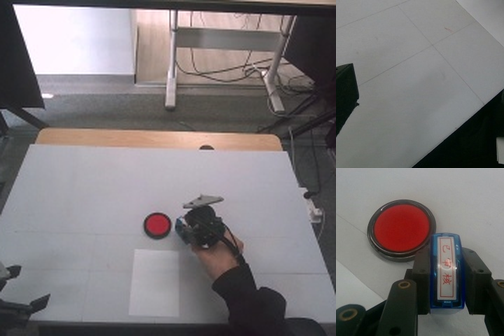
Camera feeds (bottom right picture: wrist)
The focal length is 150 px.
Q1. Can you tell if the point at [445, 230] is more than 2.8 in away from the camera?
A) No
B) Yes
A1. B) Yes

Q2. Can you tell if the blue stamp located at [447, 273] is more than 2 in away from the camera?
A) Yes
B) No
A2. A) Yes

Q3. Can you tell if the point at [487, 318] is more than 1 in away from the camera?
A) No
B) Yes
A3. B) Yes

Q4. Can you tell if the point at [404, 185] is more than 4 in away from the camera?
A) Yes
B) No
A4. A) Yes

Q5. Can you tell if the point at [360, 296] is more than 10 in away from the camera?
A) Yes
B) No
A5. B) No

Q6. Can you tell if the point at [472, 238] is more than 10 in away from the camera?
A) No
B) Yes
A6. A) No

